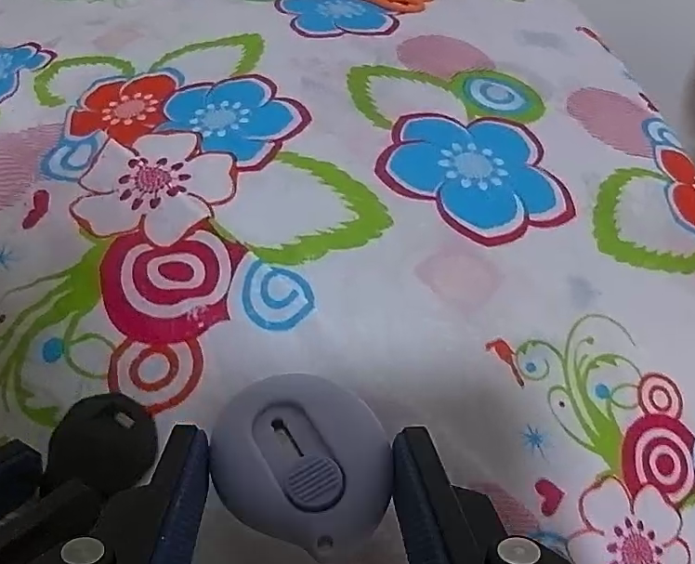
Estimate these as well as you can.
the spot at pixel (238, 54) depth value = 29.1 centimeters.
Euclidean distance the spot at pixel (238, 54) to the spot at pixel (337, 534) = 26.0 centimeters.
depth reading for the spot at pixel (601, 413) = 15.6 centimeters.
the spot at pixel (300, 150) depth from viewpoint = 23.1 centimeters.
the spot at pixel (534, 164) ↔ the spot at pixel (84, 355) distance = 19.1 centimeters.
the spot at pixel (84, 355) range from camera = 16.3 centimeters.
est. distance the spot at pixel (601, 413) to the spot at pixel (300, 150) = 15.2 centimeters.
